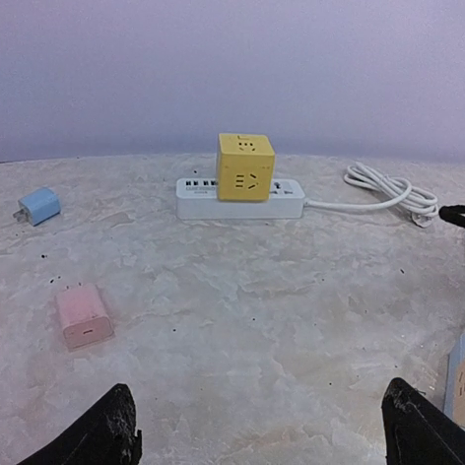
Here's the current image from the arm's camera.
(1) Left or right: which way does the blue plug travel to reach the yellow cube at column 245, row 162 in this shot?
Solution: right
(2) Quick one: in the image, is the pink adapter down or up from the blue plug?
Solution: down
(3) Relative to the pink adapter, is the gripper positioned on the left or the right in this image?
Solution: right
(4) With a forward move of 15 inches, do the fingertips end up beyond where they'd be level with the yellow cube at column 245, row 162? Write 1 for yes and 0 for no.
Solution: 1
